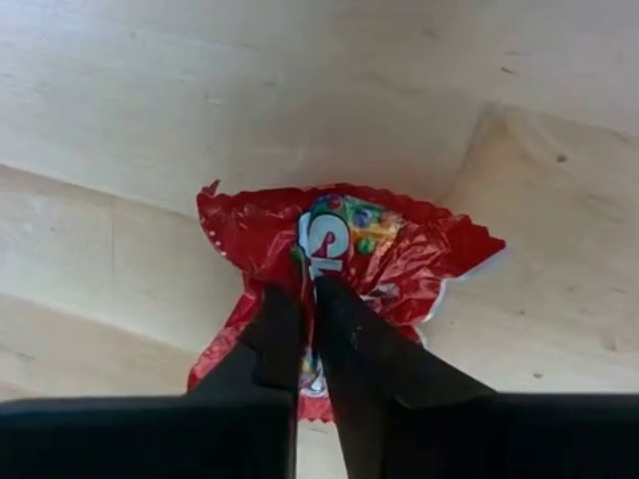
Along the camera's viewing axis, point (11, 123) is 8.4 centimeters out.
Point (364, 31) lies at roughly 7.2 centimeters from the camera.
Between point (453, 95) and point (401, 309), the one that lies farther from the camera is point (401, 309).
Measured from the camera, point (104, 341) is 11.0 centimeters away.
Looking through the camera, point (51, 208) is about 9.3 centimeters away.
